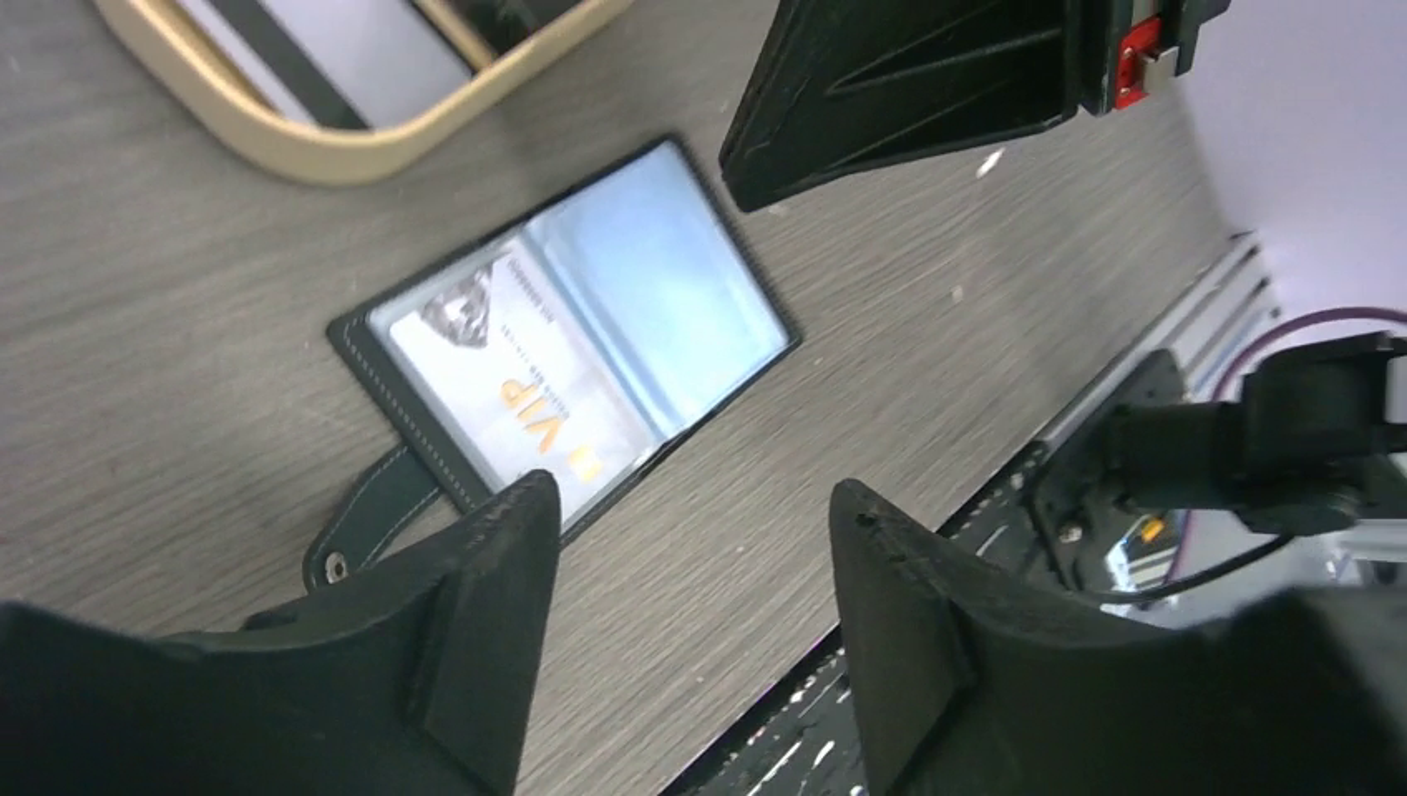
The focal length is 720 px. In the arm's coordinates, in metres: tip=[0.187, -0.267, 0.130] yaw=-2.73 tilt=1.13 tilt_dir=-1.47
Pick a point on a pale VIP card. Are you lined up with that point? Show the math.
Pale VIP card: at (500, 355)
Going straight down, the gripper lands at: (509, 502)
Gap right in the picture ≈ -0.008 m
Gap up in the picture ≈ 0.048 m
Picture right, in the arm's axes = (cos(yaw), sin(yaw)) = (cos(-2.73), sin(-2.73)) = (-0.916, -0.400)
Picture up, in the arm's axes = (-sin(yaw), cos(yaw)) = (0.400, -0.916)
Move = gap right · picture right + gap up · picture up = -0.008 · (-0.916, -0.400) + 0.048 · (0.400, -0.916) = (0.027, -0.041) m
Target = tip + move = (0.187, -0.267) + (0.027, -0.041) = (0.214, -0.308) m
Length of the move = √(0.027² + (-0.041)²) = 0.049 m
Lined up (within 0.02 m)? 0.049 ≥ 0.02, so no
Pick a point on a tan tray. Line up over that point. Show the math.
Tan tray: at (319, 156)
Going straight down, the gripper lands at: (509, 502)
Gap right in the picture ≈ -0.069 m
Gap up in the picture ≈ 0.091 m
Picture right, in the arm's axes = (cos(yaw), sin(yaw)) = (cos(-2.73), sin(-2.73)) = (-0.916, -0.400)
Picture up, in the arm's axes = (-sin(yaw), cos(yaw)) = (0.400, -0.916)
Move = gap right · picture right + gap up · picture up = -0.069 · (-0.916, -0.400) + 0.091 · (0.400, -0.916) = (0.100, -0.056) m
Target = tip + move = (0.187, -0.267) + (0.100, -0.056) = (0.287, -0.323) m
Length of the move = √(0.100² + (-0.056)²) = 0.115 m
Lined up before moving (within 0.02 m)? 0.115 ≥ 0.02, so no
